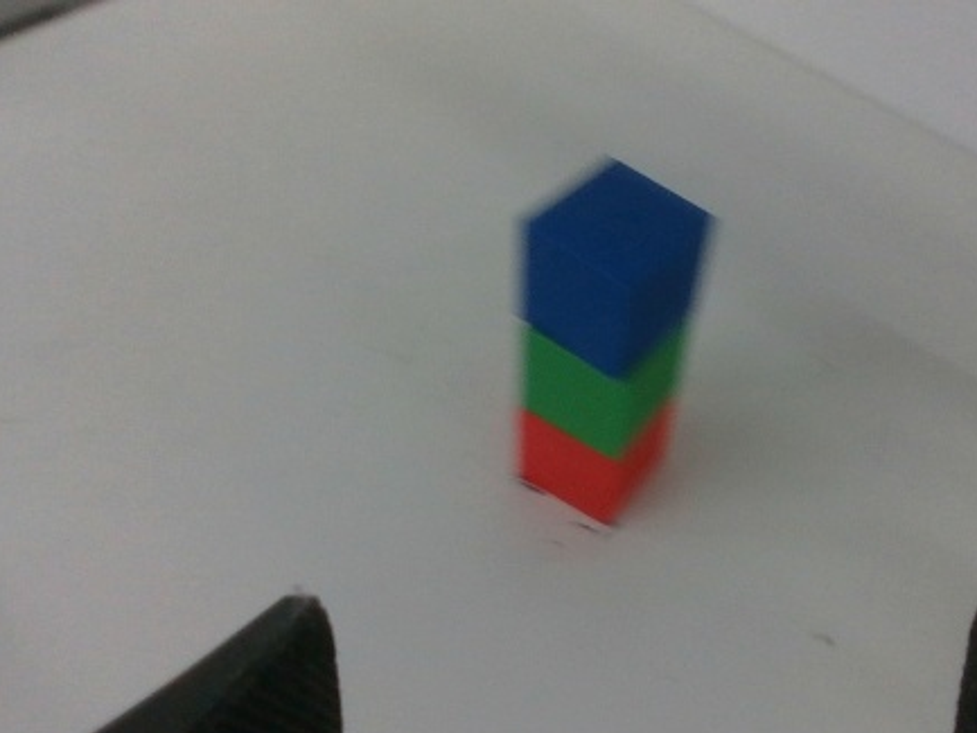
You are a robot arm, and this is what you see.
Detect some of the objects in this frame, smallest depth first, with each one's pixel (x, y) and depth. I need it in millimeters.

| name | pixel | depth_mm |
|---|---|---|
| blue cube | [610, 267] | 348 |
| green cube | [599, 409] | 400 |
| red cube | [553, 461] | 446 |

